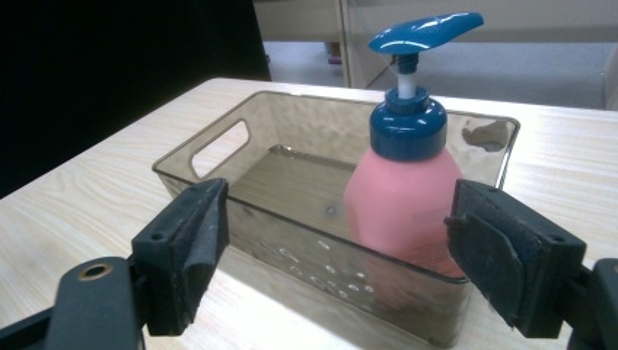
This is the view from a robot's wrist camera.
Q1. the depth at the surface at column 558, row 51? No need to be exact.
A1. The z-distance from the camera to the surface at column 558, row 51 is 187 centimeters.

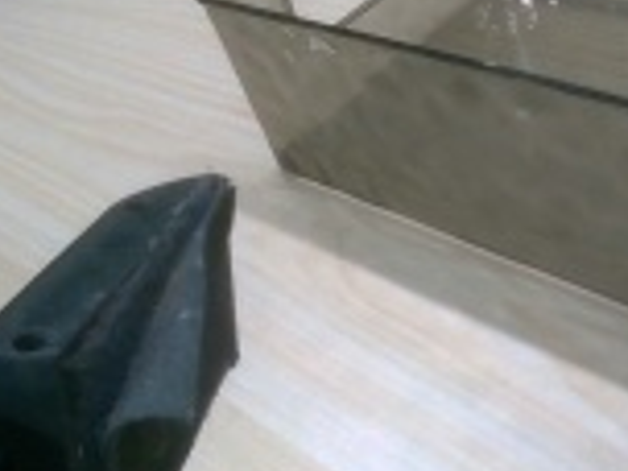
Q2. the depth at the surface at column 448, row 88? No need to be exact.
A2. The z-distance from the camera to the surface at column 448, row 88 is 23 centimeters.

